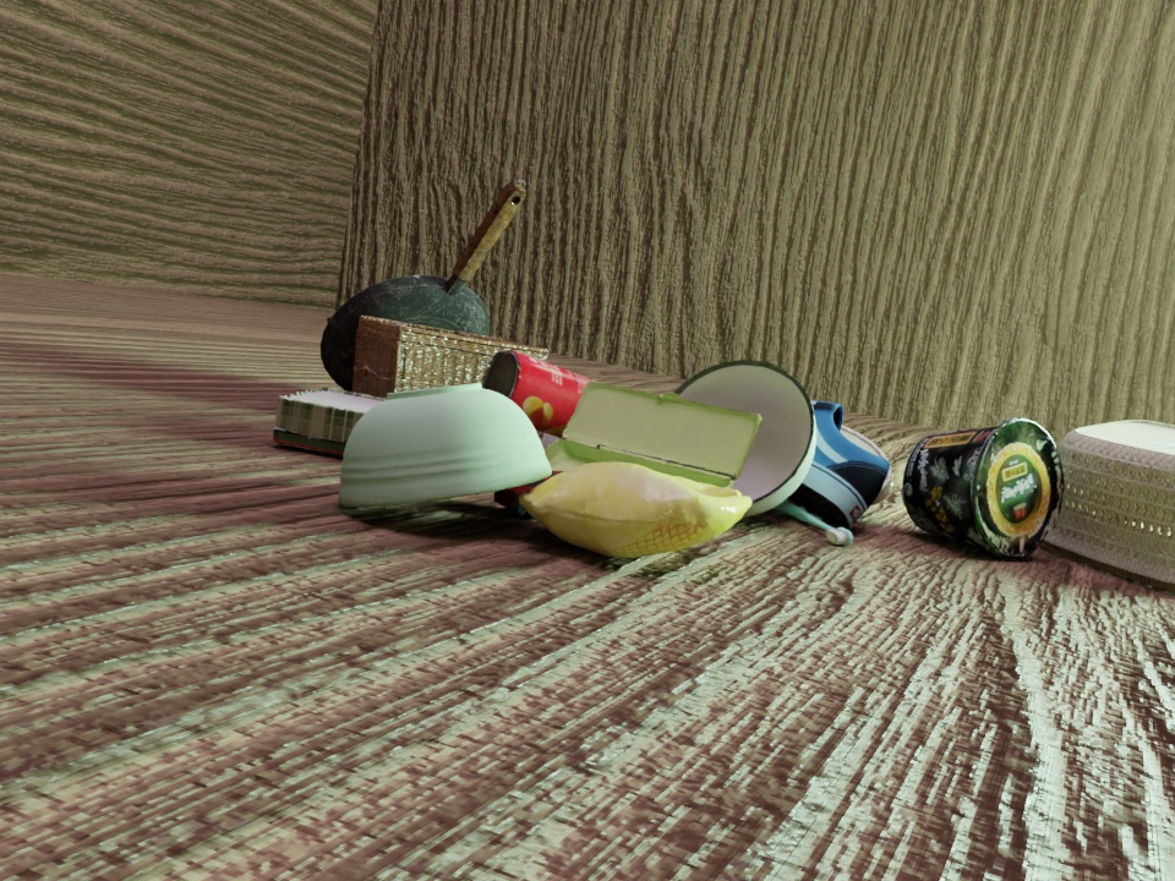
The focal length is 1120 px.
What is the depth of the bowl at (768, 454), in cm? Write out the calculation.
Edges: (705, 369), (784, 502)
Real size: about 14.4 cm
Size in the image = sqrt((784 - 705)^2 + (502 - 369)^2) = 155 px
Depth = focal length * real size / size in the image = 1120 * 14.4 / 155 = 104.1 cm
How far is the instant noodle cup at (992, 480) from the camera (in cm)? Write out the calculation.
Edges: (901, 490), (1062, 490)
Real size: about 16.0 cm
Size in the image = 1062 - 901 = 161 px
Depth = focal length * real size / size in the image = 1120 * 16.0 / 161 = 111.3 cm
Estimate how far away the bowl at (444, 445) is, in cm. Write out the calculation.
Edges: (340, 473), (543, 447)
Real size: about 14.9 cm
Size in the image = sqrt((543 - 340)^2 + (473 - 447)^2) = 205 px
Depth = focal length * real size / size in the image = 1120 * 14.9 / 205 = 81.4 cm
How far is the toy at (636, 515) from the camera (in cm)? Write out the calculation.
Edges: (533, 487), (723, 533)
Real size: about 14.1 cm
Size in the image = sqrt((723 - 533)^2 + (533 - 487)^2) = 195 px
Depth = focal length * real size / size in the image = 1120 * 14.1 / 195 = 81.0 cm
